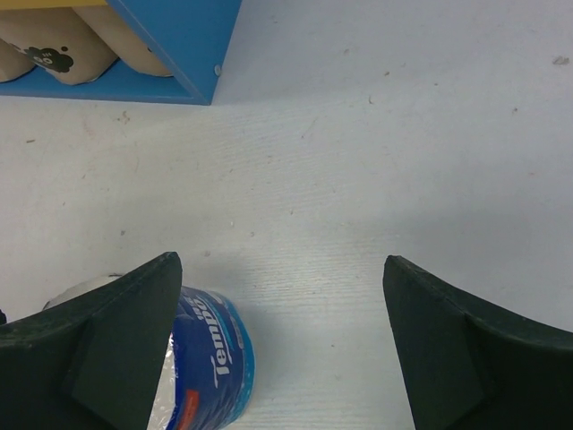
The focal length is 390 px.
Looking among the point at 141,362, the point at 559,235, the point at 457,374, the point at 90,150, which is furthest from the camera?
the point at 90,150

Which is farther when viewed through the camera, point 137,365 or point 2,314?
point 2,314

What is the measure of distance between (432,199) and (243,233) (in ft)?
0.506

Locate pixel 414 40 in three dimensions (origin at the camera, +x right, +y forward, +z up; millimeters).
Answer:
(112, 337, 152)

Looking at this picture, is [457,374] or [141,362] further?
[141,362]

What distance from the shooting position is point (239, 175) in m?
0.349

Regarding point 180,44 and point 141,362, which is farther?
point 180,44

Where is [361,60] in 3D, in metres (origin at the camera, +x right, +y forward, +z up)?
(0.067, 0.346, 0.138)

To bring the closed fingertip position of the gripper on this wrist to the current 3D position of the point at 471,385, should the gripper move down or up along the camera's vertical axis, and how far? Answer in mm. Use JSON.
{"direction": "down", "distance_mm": 17}

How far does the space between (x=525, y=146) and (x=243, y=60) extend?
262 millimetres

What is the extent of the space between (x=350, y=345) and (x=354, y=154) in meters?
0.151

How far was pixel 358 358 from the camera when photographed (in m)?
0.277

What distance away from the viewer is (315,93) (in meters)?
0.350

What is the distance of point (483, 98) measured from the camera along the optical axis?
30.4 centimetres

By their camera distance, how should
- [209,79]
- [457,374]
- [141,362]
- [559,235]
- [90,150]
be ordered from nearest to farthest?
[457,374] → [141,362] → [559,235] → [209,79] → [90,150]

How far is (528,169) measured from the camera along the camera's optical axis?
28.0 centimetres

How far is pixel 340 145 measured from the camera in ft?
1.078

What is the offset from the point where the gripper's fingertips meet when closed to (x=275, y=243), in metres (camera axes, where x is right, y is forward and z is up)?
(-0.007, 0.171, -0.005)

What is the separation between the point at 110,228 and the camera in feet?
1.223

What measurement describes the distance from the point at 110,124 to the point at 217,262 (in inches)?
8.03

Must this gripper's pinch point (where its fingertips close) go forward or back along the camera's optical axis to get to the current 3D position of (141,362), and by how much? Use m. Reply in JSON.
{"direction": "back", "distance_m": 0.041}

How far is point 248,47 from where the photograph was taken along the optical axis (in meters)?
0.387

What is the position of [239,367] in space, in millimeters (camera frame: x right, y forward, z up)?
(-31, 260, -102)

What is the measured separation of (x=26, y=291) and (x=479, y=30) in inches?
18.95

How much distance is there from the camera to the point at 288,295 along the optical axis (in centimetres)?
30.5

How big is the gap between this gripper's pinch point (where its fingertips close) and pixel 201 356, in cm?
10.2
